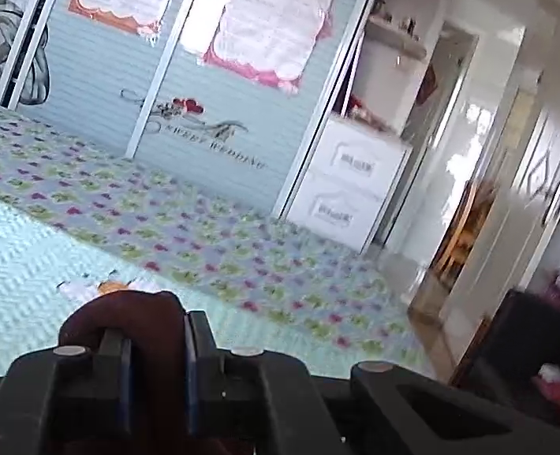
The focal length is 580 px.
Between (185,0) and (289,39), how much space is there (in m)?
0.476

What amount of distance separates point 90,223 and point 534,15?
10.273 ft

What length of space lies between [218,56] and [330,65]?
1.592 ft

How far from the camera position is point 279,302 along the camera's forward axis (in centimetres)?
104.5

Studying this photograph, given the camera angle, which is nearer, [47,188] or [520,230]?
[47,188]

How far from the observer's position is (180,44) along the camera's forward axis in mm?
2426

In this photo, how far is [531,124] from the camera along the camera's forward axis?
121.13 inches

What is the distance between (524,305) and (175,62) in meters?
1.704

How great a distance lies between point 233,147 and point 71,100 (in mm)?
764

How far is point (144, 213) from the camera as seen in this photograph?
1207 mm

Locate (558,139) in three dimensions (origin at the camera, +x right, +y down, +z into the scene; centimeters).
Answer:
(138.6, -39.3, 265.2)

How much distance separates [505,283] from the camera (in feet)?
8.685

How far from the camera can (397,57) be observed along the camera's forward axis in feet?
9.470

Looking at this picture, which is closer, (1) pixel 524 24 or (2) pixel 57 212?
(2) pixel 57 212

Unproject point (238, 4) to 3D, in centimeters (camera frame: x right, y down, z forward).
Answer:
(-15.4, -94.6, 238.9)

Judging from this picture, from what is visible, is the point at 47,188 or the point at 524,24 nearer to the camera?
the point at 47,188

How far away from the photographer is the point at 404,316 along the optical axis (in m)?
1.259

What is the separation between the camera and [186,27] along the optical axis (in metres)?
2.407

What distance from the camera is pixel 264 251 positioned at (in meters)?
1.328

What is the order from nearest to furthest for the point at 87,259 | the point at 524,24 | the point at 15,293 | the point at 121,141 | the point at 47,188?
the point at 15,293, the point at 87,259, the point at 47,188, the point at 121,141, the point at 524,24

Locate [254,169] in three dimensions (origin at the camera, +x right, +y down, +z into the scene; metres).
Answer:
(-0.110, -0.252, 2.549)

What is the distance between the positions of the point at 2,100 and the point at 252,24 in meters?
1.196

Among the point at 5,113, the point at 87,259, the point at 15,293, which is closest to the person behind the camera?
the point at 15,293
